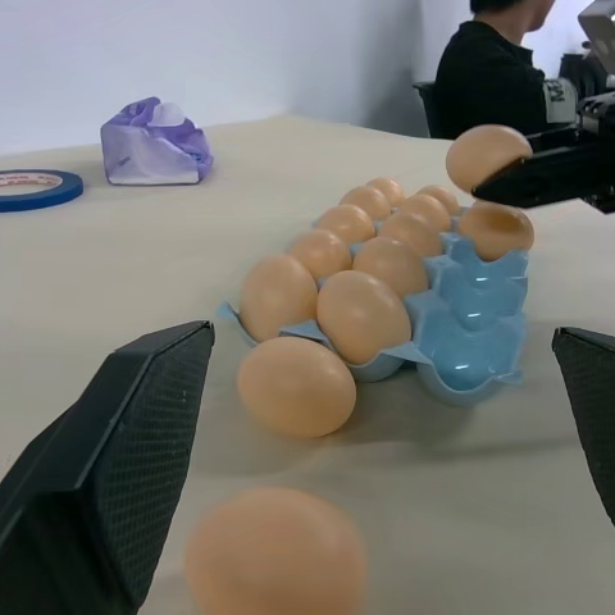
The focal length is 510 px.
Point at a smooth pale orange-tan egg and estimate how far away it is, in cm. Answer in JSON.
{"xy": [277, 551], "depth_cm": 12.6}
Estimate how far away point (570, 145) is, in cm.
28.3
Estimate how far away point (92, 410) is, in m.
0.07
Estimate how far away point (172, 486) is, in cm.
7.9
